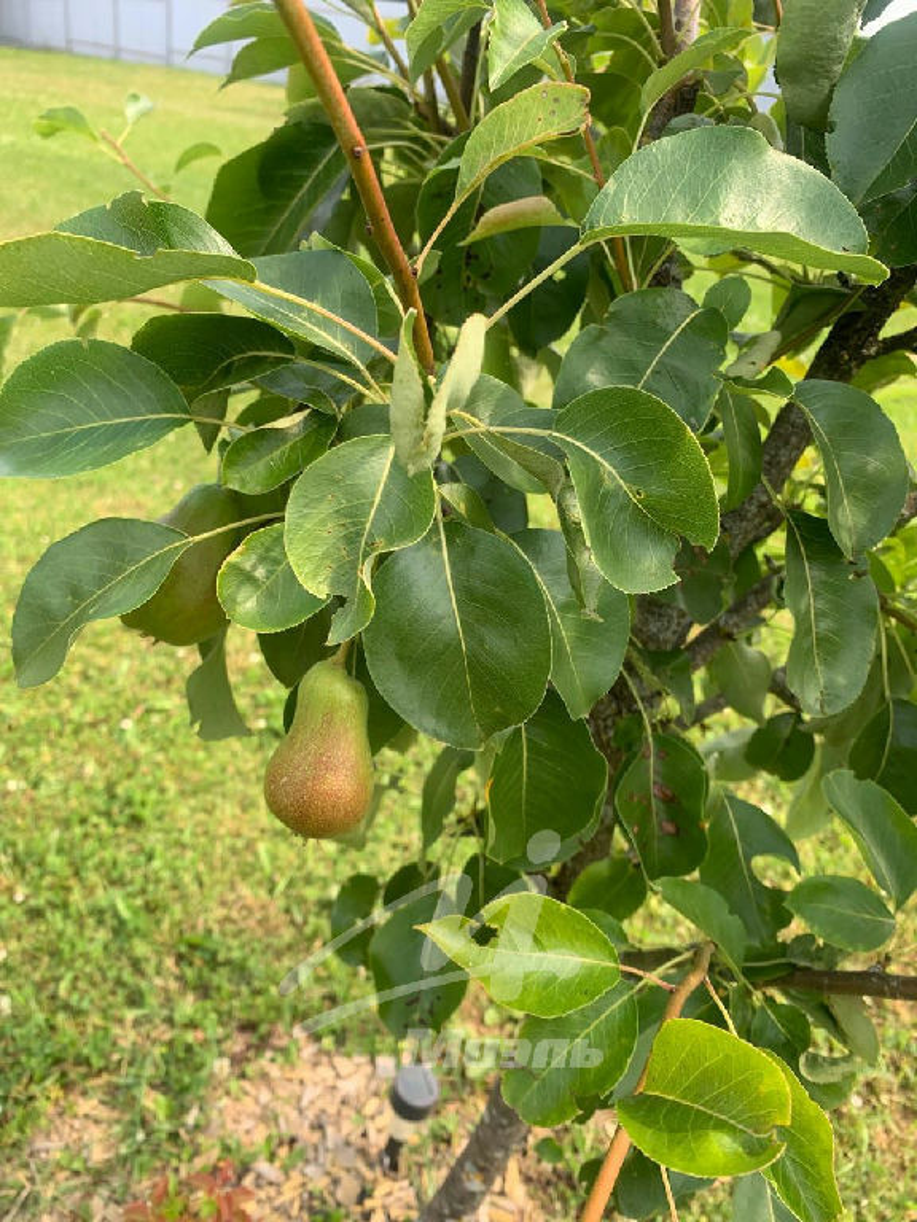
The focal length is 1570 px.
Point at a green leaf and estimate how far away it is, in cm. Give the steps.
Pixel: (733, 201)
Endpoints: (612, 175), (863, 229)
Size in pixels = sqrt((863 - 612)^2 + (229 - 175)^2) = 257 px
True size ≈ 8.7 cm
Distance = focal length * true size / size in pixels = 1570 * 8.7 / 257 = 53.1 cm
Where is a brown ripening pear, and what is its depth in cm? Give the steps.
Pixel: (323, 756)
Endpoints: (312, 836), (338, 657)
Size in pixels = sqrt((338 - 312)^2 + (836 - 657)^2) = 181 px
True size ≈ 7.1 cm
Distance = focal length * true size / size in pixels = 1570 * 7.1 / 181 = 61.6 cm
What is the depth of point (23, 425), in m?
0.575
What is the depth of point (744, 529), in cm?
78.3
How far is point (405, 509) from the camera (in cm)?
54.1
